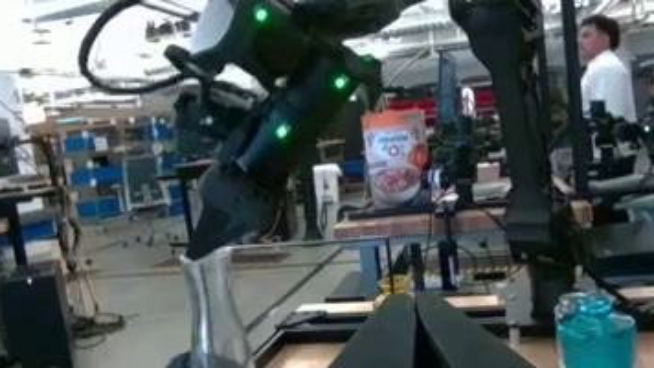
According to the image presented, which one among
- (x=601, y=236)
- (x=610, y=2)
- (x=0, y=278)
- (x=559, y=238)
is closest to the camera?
(x=559, y=238)

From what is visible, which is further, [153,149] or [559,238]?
[153,149]

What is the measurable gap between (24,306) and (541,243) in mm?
3245

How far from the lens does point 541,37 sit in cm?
65.5

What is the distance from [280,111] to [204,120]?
60 millimetres

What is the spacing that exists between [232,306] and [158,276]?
15.892 ft

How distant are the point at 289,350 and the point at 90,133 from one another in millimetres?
5237

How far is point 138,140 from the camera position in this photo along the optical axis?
5737 mm

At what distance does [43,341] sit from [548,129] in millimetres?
3285

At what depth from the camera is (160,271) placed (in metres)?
5.308

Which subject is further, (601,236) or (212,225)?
(601,236)

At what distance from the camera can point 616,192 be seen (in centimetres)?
191.6

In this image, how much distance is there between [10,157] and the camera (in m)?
4.735

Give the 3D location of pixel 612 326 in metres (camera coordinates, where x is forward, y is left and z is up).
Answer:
(0.512, -0.257, -0.128)

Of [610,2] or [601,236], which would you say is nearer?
[601,236]

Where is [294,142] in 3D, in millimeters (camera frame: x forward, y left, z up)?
(476, 25, 32)

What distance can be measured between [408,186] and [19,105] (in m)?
4.391

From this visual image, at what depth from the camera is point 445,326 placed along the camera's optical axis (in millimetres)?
87

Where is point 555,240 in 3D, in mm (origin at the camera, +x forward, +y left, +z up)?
(690, -272, -67)

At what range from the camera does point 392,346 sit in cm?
8.0

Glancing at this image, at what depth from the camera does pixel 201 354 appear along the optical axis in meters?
0.555

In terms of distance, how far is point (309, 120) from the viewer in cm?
47.3

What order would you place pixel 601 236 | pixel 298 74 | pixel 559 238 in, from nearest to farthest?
pixel 298 74 → pixel 559 238 → pixel 601 236
